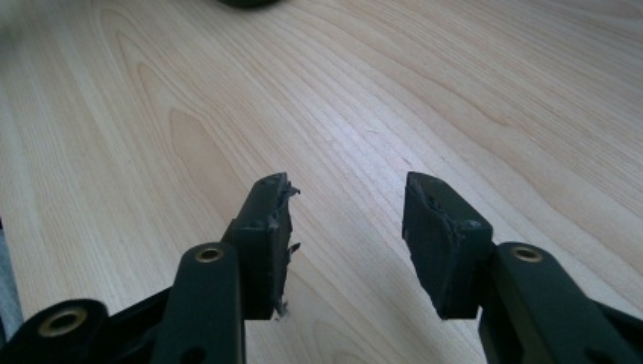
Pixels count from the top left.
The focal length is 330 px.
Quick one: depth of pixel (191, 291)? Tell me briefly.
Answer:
Depth: 6.1cm.
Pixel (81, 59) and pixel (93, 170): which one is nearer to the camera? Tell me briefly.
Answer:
That would be pixel (93, 170).
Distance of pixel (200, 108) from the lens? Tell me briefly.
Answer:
20.9cm or so.
